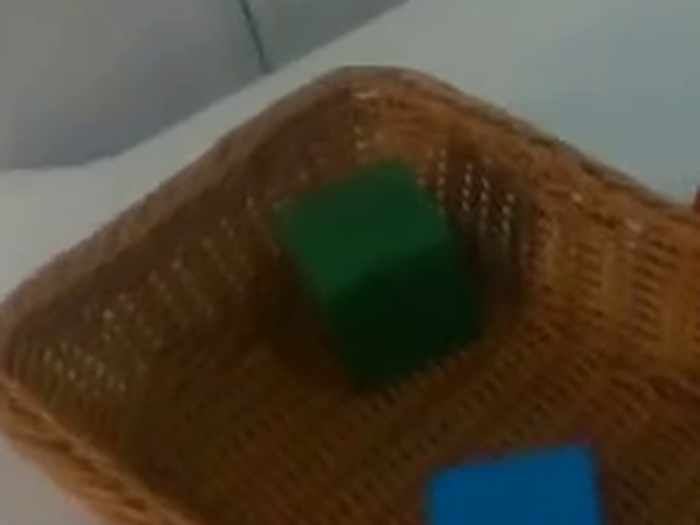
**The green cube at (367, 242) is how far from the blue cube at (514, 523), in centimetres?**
About 13.1cm apart.

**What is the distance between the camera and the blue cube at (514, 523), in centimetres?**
54.0cm from the camera.

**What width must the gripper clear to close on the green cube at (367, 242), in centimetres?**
Around 5.0cm across.

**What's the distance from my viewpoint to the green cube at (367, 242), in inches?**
Depth: 24.9in.

